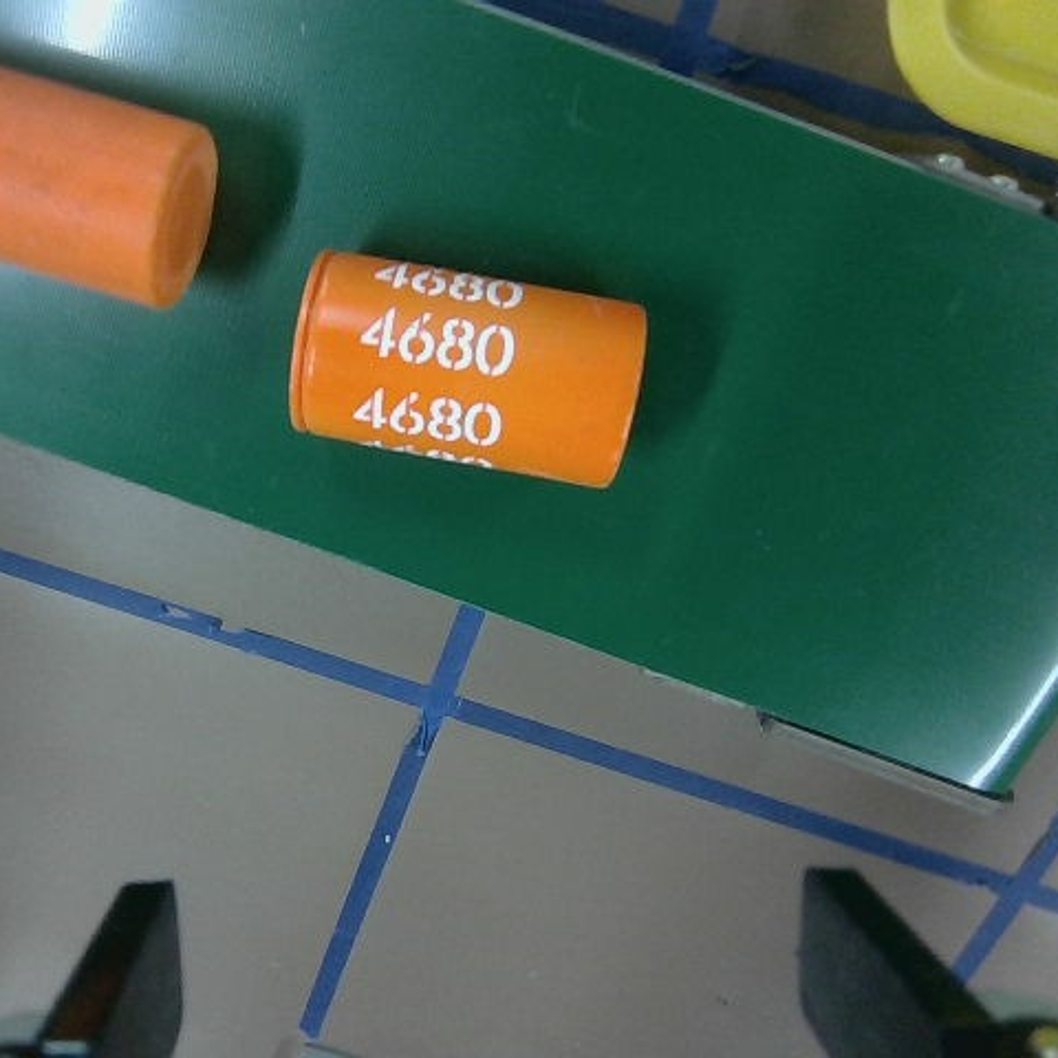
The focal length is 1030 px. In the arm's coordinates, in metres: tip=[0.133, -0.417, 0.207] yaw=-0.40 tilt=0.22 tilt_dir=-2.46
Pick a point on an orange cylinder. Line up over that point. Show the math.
Orange cylinder: at (38, 175)
Where the gripper would land: (500, 581)
Gap right in the image ≈ -0.108 m
Gap up in the image ≈ 0.113 m
Image right, in the arm's axes = (cos(yaw), sin(yaw)) = (cos(-0.40), sin(-0.40)) = (0.921, -0.389)
Image up, in the arm's axes = (-sin(yaw), cos(yaw)) = (0.389, 0.921)
Move = gap right · image right + gap up · image up = -0.108 · (0.921, -0.389) + 0.113 · (0.389, 0.921) = (-0.056, 0.146) m
Target = tip + move = (0.133, -0.417) + (-0.056, 0.146) = (0.077, -0.271) m
Distance to move = √((-0.056)² + 0.146²) = 0.156 m
Lined up before the move (within 0.02 m)? 0.156 ≥ 0.02, so no
